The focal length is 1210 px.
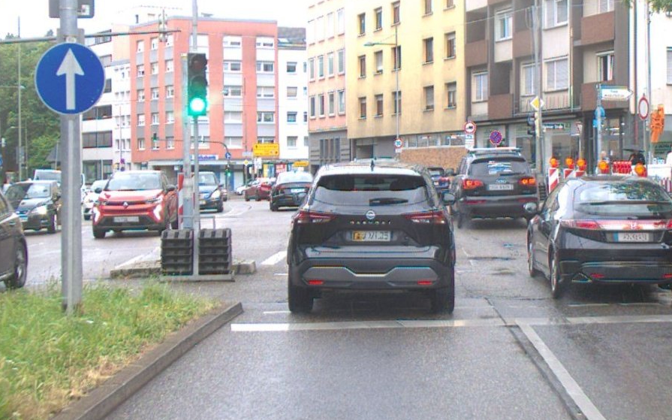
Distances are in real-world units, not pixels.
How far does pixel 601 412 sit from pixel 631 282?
21.8 ft

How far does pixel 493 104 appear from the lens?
6412 centimetres

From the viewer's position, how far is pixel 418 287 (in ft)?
40.7

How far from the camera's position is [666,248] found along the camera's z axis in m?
13.9

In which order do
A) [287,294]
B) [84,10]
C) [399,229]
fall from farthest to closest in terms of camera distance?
[287,294] > [399,229] > [84,10]

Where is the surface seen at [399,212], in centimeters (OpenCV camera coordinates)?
(66, 2, 1238)

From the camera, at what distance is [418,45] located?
7425 centimetres

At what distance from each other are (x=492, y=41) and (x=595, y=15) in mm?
10849

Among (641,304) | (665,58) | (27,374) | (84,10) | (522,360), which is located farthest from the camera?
(665,58)

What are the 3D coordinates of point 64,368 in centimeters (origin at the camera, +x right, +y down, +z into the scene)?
(-176, 98, 799)

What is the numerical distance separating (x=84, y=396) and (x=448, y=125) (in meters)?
63.4

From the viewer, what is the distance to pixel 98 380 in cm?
807

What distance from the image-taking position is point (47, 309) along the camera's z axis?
10.0 m

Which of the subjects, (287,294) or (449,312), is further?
(287,294)

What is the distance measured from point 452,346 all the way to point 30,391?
4.68 m

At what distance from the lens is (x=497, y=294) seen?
49.7ft

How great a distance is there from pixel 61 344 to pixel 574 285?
7.22 metres

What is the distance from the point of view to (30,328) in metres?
9.46

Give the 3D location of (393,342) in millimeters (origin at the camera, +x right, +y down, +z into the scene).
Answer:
(522, 1134, 10885)

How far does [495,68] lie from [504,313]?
52543mm

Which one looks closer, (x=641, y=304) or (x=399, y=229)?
(x=399, y=229)

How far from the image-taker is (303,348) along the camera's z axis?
1053 centimetres

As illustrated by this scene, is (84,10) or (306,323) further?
(306,323)
